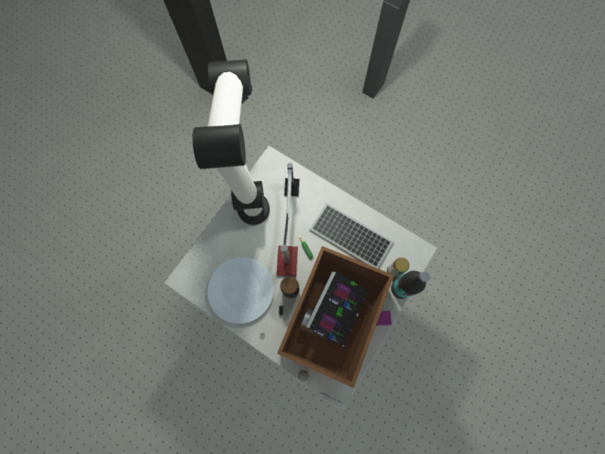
From the viewpoint of this photo, the cube seen at 384,318 is 1.3 m away.
In camera coordinates, the bottle seen at 410,284 has a depth of 1.2 m.
The depth of the keyboard seen at 351,236 is 1.5 m.
